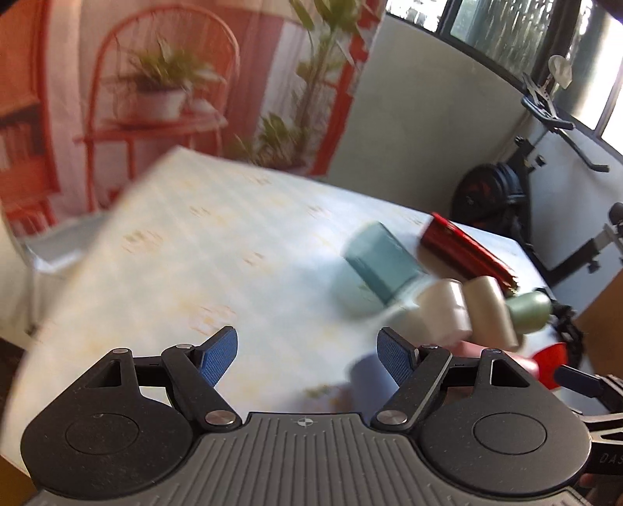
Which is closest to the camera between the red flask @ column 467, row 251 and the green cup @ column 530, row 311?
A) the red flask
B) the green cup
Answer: B
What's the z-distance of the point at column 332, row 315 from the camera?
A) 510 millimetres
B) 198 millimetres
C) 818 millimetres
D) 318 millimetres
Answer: D
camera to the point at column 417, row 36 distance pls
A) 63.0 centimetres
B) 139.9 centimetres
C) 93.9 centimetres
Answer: C
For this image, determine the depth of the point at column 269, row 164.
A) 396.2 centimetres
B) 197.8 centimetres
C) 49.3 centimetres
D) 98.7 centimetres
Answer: D
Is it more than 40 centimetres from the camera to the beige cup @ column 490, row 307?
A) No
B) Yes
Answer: A
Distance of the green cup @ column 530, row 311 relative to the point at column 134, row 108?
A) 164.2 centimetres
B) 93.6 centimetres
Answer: B
